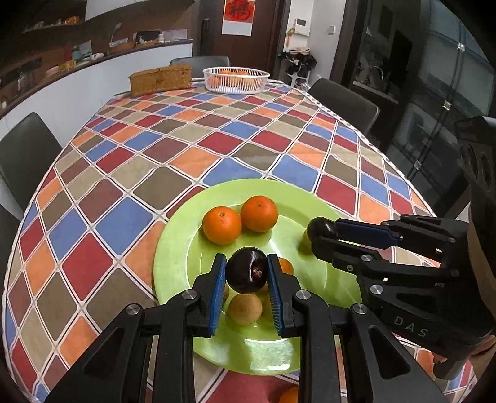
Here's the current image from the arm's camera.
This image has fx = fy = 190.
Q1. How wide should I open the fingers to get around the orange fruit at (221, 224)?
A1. I'd say 39mm.

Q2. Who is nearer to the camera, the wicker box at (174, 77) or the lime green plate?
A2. Should be the lime green plate.

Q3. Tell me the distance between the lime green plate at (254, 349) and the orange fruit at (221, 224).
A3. Looks like 118mm.

